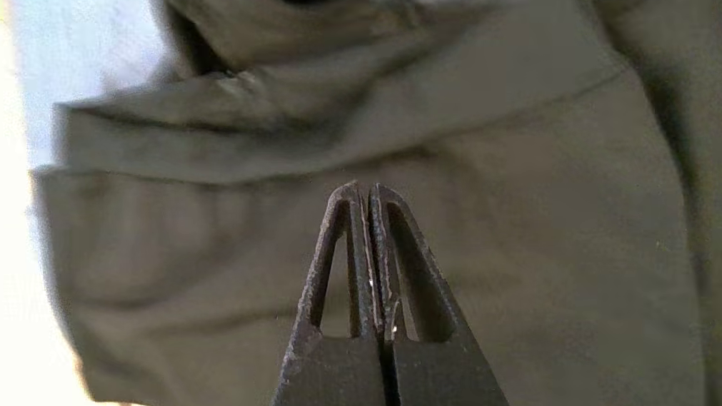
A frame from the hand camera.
Looking at point [700, 260] and point [155, 186], the one further back is point [155, 186].
Looking at point [600, 320] and point [441, 390], the one further back is point [600, 320].
Looking at point [605, 136] and point [76, 335], the one further back is point [76, 335].
Point [73, 343] sits 17.1 in from the camera.
As the crow flies, point [155, 186] to point [441, 390] is 14.3 in.
